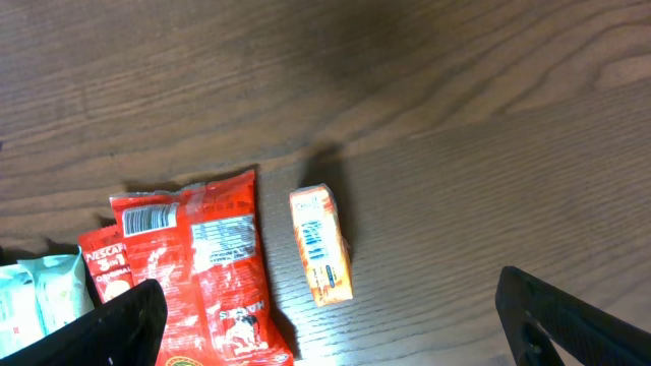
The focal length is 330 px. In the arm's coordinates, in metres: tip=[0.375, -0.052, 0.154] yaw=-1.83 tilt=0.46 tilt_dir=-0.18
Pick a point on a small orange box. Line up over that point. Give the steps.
Small orange box: pixel (317, 233)
Going straight down, the gripper lands at: (329, 242)
Error right in the picture: about -0.008 m
Error up in the picture: about 0.006 m
Picture right, in the arm's axes = (cos(yaw), sin(yaw)) = (cos(-1.83), sin(-1.83)) = (-0.256, -0.967)
Picture up, in the arm's axes = (-sin(yaw), cos(yaw)) = (0.967, -0.256)
Move = error right * picture right + error up * picture up = -0.008 * (-0.256, -0.967) + 0.006 * (0.967, -0.256) = (0.008, 0.006) m
Goal = tip + move = (0.375, -0.052) + (0.008, 0.006) = (0.383, -0.046) m
Distance to move = sqrt(0.008^2 + 0.006^2) = 0.010 m
Lined up before the move (within 0.02 m)? 0.010 < 0.02, so yes
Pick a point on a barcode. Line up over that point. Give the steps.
Barcode: pixel (153, 218)
Going straight down, the gripper lands at: (329, 242)
Error right in the picture: about -0.128 m
Error up in the picture: about 0.013 m
Picture right, in the arm's axes = (cos(yaw), sin(yaw)) = (cos(-1.83), sin(-1.83)) = (-0.256, -0.967)
Picture up, in the arm's axes = (-sin(yaw), cos(yaw)) = (0.967, -0.256)
Move = error right * picture right + error up * picture up = -0.128 * (-0.256, -0.967) + 0.013 * (0.967, -0.256) = (0.045, 0.120) m
Goal = tip + move = (0.375, -0.052) + (0.045, 0.120) = (0.420, 0.068) m
Distance to move = sqrt(0.045^2 + 0.120^2) = 0.128 m
Lined up before the move (within 0.02 m)? 0.128 >= 0.02, so no
